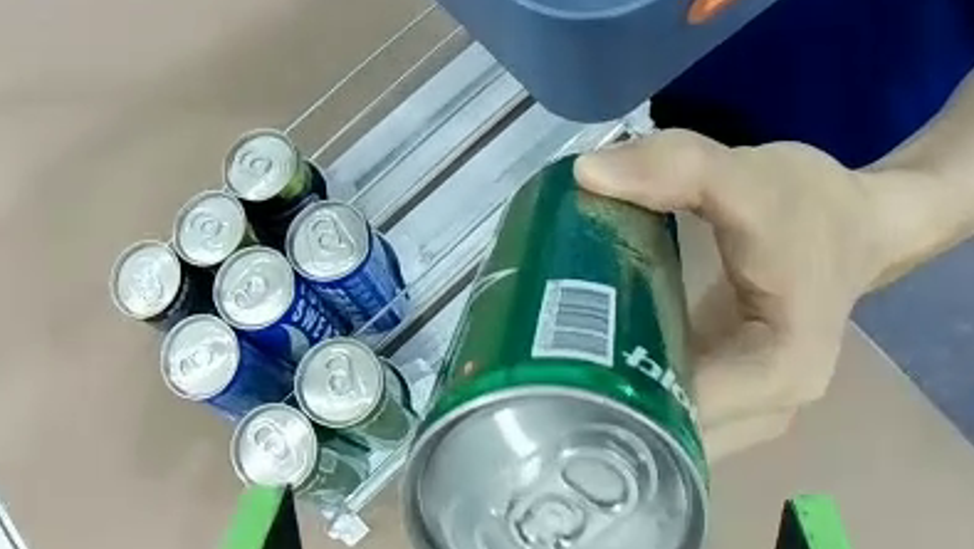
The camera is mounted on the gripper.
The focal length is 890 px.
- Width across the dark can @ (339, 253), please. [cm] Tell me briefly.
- About 5.0 centimeters.
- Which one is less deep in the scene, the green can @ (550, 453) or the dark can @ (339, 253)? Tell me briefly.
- Closer: the green can
